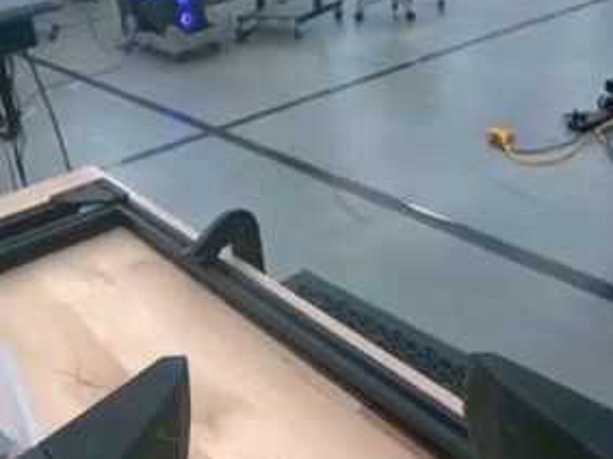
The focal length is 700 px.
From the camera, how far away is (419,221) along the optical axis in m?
2.423

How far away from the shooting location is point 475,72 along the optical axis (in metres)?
3.808

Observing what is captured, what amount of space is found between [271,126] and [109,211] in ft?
8.935

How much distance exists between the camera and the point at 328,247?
91.37 inches

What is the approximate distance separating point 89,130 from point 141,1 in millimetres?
1601

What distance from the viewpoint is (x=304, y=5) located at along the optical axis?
5.037m

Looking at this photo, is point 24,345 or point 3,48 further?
point 3,48

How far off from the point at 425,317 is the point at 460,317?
92mm

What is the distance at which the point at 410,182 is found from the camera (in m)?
2.702

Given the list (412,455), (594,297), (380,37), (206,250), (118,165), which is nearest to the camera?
(412,455)

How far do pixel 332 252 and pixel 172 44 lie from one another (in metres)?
2.716

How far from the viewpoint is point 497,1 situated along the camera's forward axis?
5128 mm

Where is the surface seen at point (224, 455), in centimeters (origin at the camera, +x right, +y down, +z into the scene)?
(-4.8, 13.0, 39.6)

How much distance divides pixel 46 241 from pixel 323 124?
275.5 centimetres

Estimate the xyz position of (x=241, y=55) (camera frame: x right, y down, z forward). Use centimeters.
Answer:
(-42.2, -111.4, 453.5)

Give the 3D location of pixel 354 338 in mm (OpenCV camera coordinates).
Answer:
(31, 74, 472)

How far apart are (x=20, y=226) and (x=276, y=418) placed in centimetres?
36.9

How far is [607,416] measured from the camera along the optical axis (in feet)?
0.269

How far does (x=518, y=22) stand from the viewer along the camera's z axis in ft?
15.035

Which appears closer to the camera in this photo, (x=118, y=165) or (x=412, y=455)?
(x=412, y=455)

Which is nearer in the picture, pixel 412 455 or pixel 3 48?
pixel 412 455

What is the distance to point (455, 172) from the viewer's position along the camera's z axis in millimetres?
2750

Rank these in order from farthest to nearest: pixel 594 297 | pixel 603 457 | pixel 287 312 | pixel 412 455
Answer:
pixel 594 297, pixel 287 312, pixel 412 455, pixel 603 457
